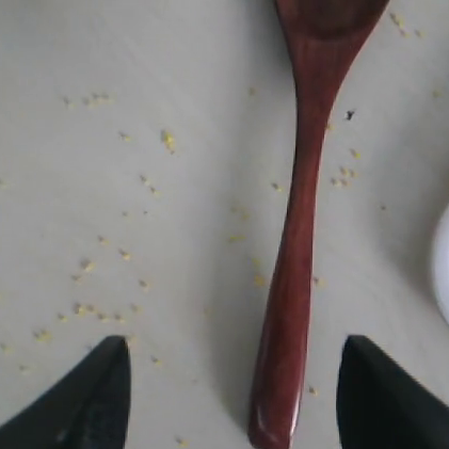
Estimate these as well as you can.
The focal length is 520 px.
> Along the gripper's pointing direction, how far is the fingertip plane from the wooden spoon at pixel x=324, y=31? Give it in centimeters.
7.5 centimeters
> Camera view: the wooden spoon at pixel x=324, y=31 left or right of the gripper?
right
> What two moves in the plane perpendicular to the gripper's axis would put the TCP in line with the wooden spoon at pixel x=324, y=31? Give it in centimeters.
2.8 centimeters right; 7.3 centimeters up
